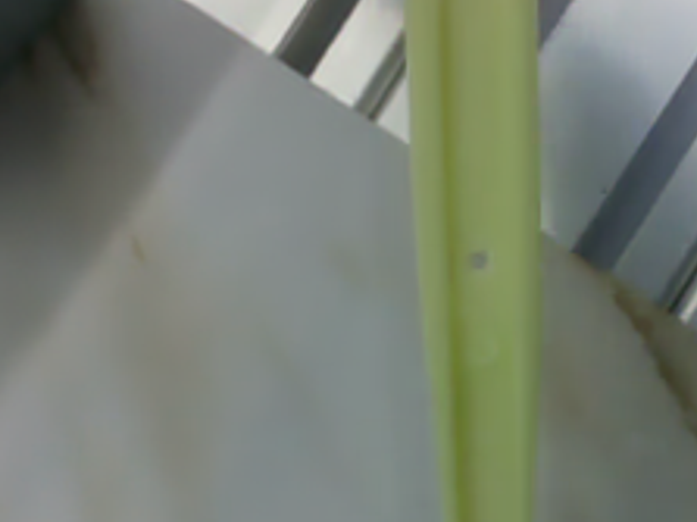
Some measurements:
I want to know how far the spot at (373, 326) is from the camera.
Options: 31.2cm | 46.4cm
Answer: 31.2cm
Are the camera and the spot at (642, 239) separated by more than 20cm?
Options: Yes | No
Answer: Yes
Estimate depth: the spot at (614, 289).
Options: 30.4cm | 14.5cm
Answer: 30.4cm
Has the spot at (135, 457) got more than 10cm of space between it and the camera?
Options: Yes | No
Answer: Yes
